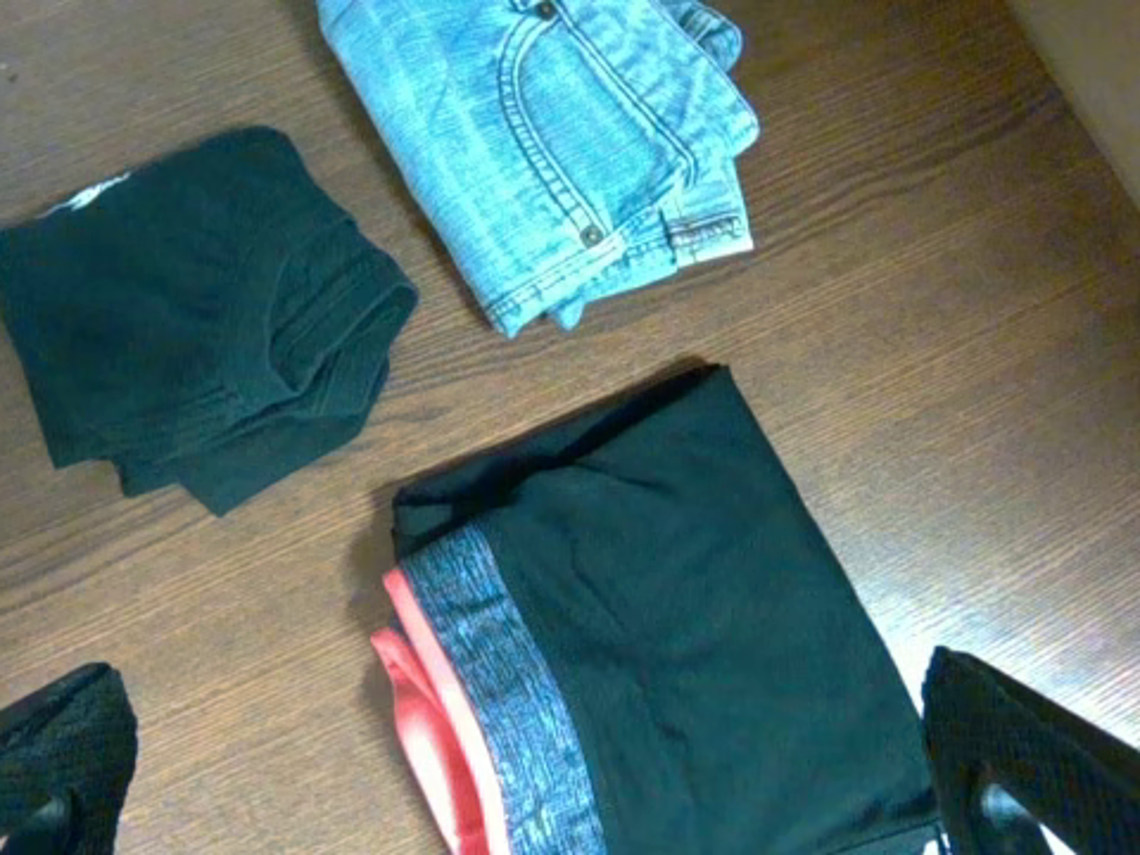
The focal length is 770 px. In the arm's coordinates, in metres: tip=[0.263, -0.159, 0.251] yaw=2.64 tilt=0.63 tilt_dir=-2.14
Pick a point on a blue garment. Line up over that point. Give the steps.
Blue garment: at (564, 117)
Spot straight below the gripper: (470, 618)
Error right in the image ≈ 0.039 m
Error up in the image ≈ 0.222 m
Image right, in the arm's axes = (cos(yaw), sin(yaw)) = (cos(2.64), sin(2.64)) = (-0.877, 0.481)
Image up, in the arm's axes = (-sin(yaw), cos(yaw)) = (-0.481, -0.877)
Move = error right * image right + error up * image up = 0.039 * (-0.877, 0.481) + 0.222 * (-0.481, -0.877) = (-0.141, -0.176) m
Target = tip + move = (0.263, -0.159) + (-0.141, -0.176) = (0.122, -0.335) m
Length of the move = sqrt((-0.141)^2 + (-0.176)^2) = 0.226 m
Lined up to begin with (within 0.02 m)? 0.226 >= 0.02, so no
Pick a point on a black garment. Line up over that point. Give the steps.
Black garment: at (205, 300)
Spot straight below the gripper: (470, 618)
Error right in the image ≈ -0.118 m
Error up in the image ≈ 0.134 m
Image right, in the arm's axes = (cos(yaw), sin(yaw)) = (cos(2.64), sin(2.64)) = (-0.877, 0.481)
Image up, in the arm's axes = (-sin(yaw), cos(yaw)) = (-0.481, -0.877)
Move = error right * image right + error up * image up = -0.118 * (-0.877, 0.481) + 0.134 * (-0.481, -0.877) = (0.039, -0.174) m
Target = tip + move = (0.263, -0.159) + (0.039, -0.174) = (0.302, -0.333) m
Length of the move = sqrt(0.039^2 + (-0.174)^2) = 0.178 m
Lined up to begin with (within 0.02 m)? 0.178 >= 0.02, so no
